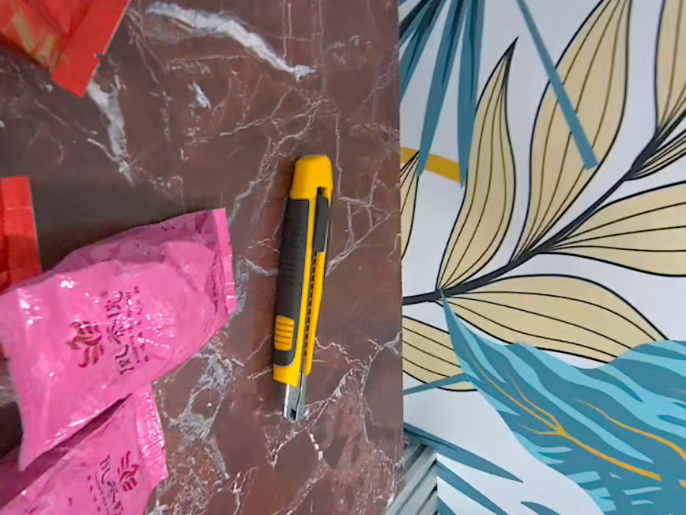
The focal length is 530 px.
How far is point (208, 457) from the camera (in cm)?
29.7
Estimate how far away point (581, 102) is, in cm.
42.2
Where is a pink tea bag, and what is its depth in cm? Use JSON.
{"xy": [99, 326], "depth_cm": 19.1}
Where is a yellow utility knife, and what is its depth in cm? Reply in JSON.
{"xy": [304, 227], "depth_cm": 32.5}
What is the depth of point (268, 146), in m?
0.316
